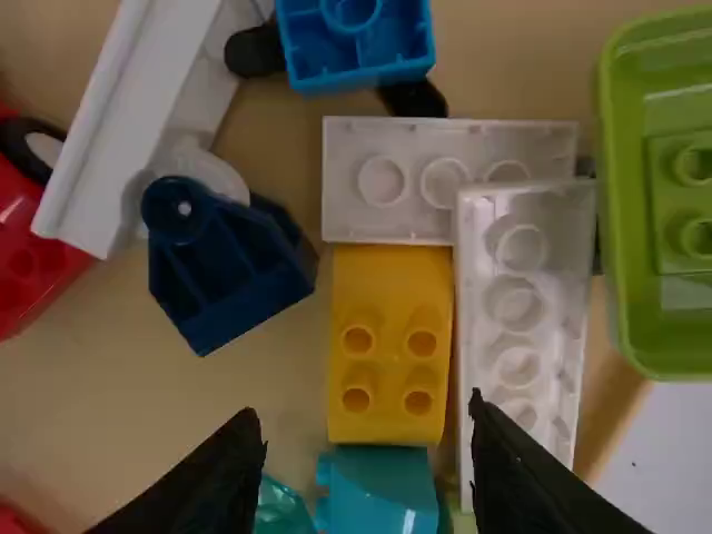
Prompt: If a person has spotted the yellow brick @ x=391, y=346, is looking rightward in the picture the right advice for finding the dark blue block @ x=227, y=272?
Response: no

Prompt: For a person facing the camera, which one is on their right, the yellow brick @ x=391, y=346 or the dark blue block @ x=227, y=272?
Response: the dark blue block

